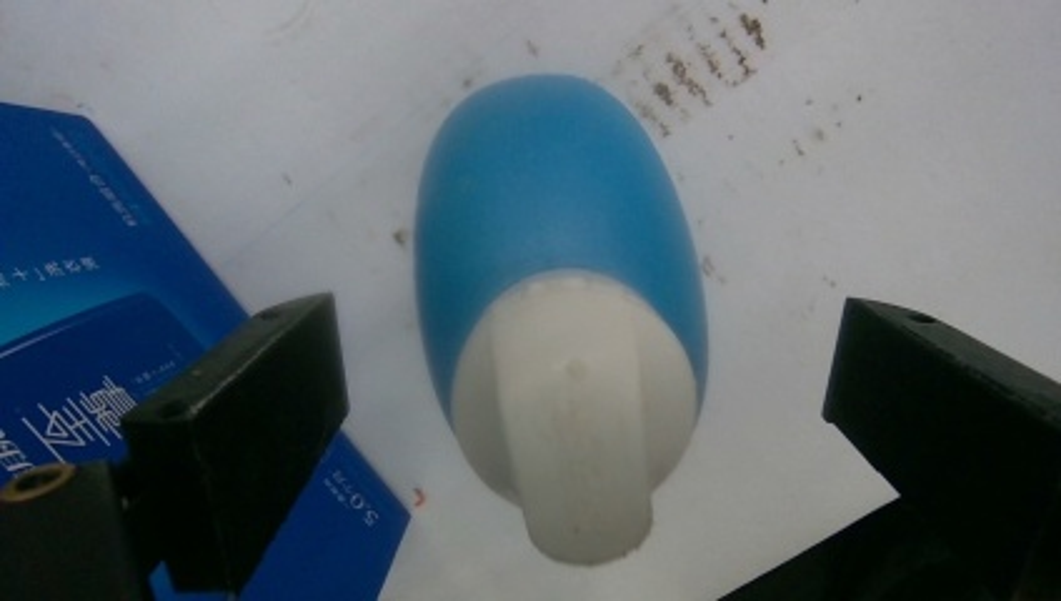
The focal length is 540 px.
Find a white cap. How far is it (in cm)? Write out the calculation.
Position in the image: (576, 381)
Edge pixels: (524, 514), (622, 287)
Span in the image = √((622 - 524)² + (514 - 287)²) = 247 px
Actual span ≈ 3.1 cm
Depth = focal length × actual span / span in the image = 540 × 3.1 / 247 = 6.8 cm
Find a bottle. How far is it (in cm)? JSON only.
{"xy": [561, 294], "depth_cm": 7.0}
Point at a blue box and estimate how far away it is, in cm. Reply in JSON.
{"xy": [118, 306], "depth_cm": 19.7}
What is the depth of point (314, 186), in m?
0.251
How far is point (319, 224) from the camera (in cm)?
25.4
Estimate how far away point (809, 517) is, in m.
0.281
